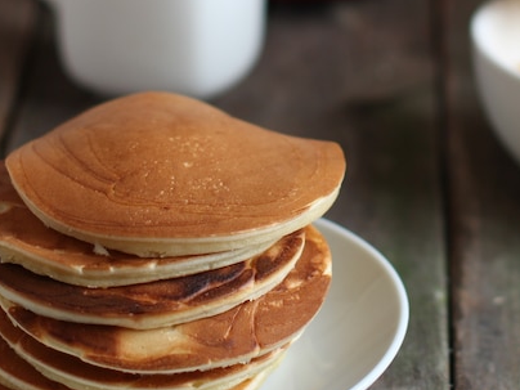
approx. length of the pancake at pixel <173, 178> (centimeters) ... 10.8
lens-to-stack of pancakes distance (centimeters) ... 52.6
